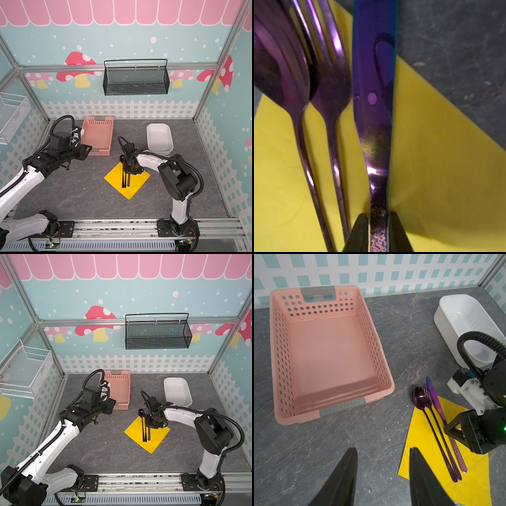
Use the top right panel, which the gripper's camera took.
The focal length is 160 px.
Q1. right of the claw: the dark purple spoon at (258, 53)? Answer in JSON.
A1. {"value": false}

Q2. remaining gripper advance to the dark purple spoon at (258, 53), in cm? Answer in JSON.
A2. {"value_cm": 1.1}

